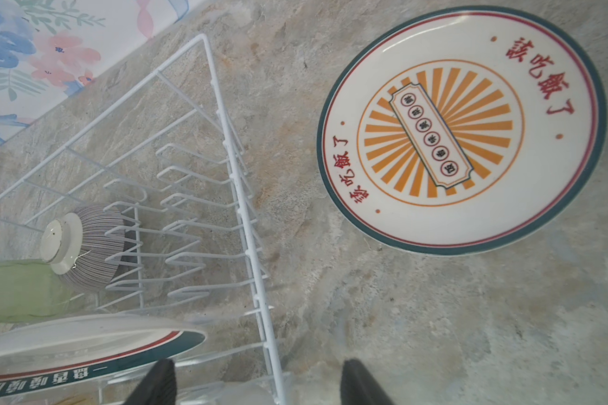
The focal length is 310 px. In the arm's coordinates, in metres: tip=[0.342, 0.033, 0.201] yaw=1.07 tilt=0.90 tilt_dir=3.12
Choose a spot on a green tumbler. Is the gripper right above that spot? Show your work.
Green tumbler: pixel (13, 290)
Where the gripper would land: (372, 329)
Offset right in the picture ≈ -0.394 m
Offset up in the picture ≈ 0.034 m
Picture right, in the arm's axes = (cos(yaw), sin(yaw)) = (cos(1.07), sin(1.07)) = (0.480, 0.877)
Picture up, in the arm's axes = (-sin(yaw), cos(yaw)) = (-0.877, 0.480)
Move = offset right · picture right + offset up · picture up = -0.394 · (0.480, 0.877) + 0.034 · (-0.877, 0.480) = (-0.219, -0.329) m
Target = tip + move = (0.342, 0.033) + (-0.219, -0.329) = (0.123, -0.296) m
Distance to move = √((-0.219)² + (-0.329)²) = 0.395 m
Lined up (within 0.02 m)? 0.395 ≥ 0.02, so no
